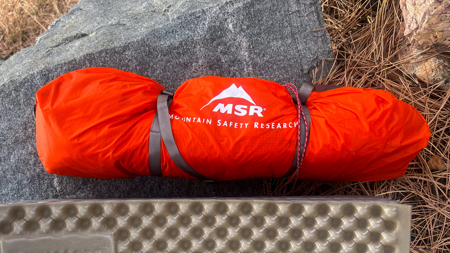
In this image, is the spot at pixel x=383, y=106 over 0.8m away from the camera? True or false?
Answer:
false
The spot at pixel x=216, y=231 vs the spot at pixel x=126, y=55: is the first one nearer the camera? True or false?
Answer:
true
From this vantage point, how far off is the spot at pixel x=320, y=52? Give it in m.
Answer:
about 0.633m
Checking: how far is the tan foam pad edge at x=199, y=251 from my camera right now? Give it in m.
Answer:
about 0.471m
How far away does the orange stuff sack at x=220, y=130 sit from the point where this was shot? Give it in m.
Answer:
about 0.511m
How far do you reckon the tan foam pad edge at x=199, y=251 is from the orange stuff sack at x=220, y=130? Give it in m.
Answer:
about 0.157m
